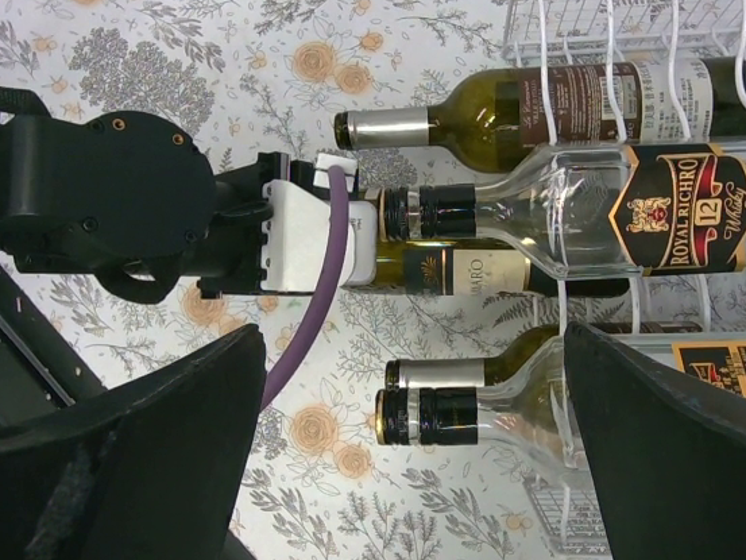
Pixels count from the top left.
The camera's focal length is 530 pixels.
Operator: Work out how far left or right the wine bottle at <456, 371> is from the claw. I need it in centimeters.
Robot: Right 2.8 centimeters
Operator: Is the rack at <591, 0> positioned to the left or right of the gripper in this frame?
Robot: Right
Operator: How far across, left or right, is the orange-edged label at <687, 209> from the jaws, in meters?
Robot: Right 0.126 meters
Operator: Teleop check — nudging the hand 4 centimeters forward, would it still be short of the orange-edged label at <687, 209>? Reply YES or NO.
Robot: YES
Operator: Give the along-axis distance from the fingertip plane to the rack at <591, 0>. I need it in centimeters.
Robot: 40.5 centimeters
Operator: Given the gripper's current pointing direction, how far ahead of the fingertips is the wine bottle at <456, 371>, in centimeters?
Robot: 9.5 centimeters
